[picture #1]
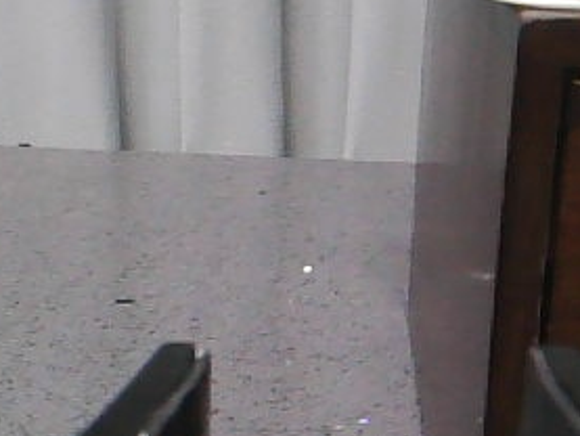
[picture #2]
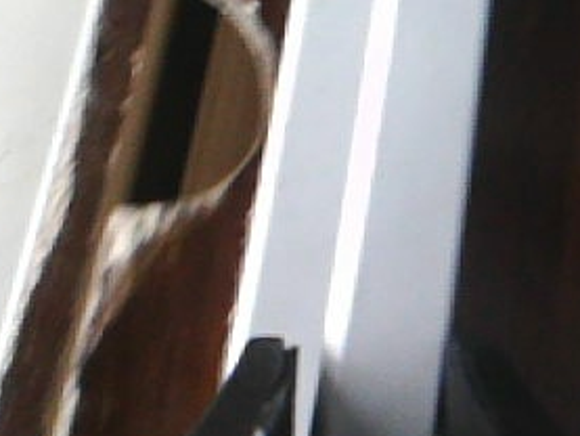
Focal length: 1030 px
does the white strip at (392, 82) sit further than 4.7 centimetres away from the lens Yep.
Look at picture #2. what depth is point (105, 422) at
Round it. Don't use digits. Fifteen centimetres.
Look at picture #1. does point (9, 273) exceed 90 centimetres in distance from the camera Nope.
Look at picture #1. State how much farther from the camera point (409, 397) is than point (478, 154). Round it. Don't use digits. Twenty centimetres.
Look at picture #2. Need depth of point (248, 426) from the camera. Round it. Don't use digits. Nine centimetres.
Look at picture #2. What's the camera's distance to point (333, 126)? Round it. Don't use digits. Fifteen centimetres.
